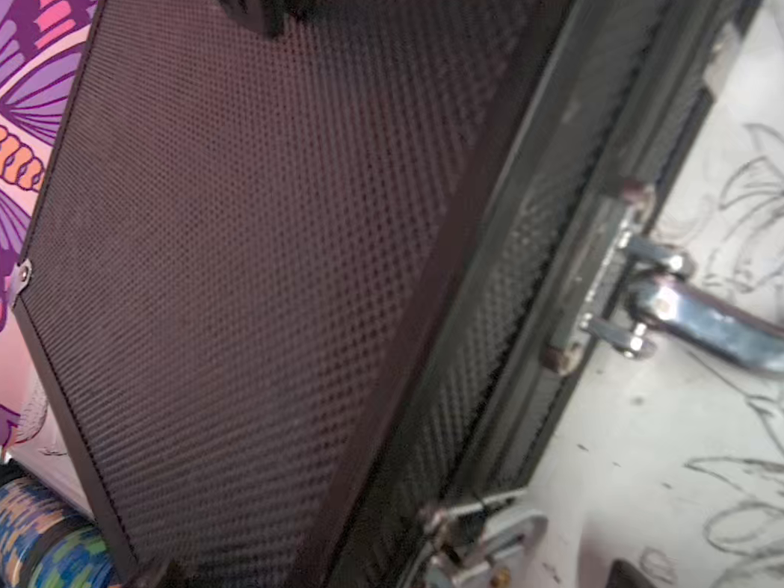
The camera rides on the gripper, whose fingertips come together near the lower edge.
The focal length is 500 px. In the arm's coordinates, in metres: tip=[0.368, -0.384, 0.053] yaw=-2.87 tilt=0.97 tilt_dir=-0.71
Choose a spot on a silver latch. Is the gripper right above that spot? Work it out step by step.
Silver latch: pixel (475, 562)
Where the gripper would land: (393, 587)
Offset right in the picture ≈ 0.015 m
Offset up in the picture ≈ 0.005 m
Picture right, in the arm's axes = (cos(yaw), sin(yaw)) = (cos(-2.87), sin(-2.87)) = (-0.963, -0.268)
Picture up, in the arm's axes = (-sin(yaw), cos(yaw)) = (0.268, -0.963)
Move = offset right * picture right + offset up * picture up = 0.015 * (-0.963, -0.268) + 0.005 * (0.268, -0.963) = (-0.013, -0.009) m
New position = tip + move = (0.368, -0.384) + (-0.013, -0.009) = (0.355, -0.393) m
Length of the move = sqrt((-0.013)^2 + (-0.009)^2) = 0.016 m
Lined up (within 0.02 m)? 0.016 < 0.02, so yes
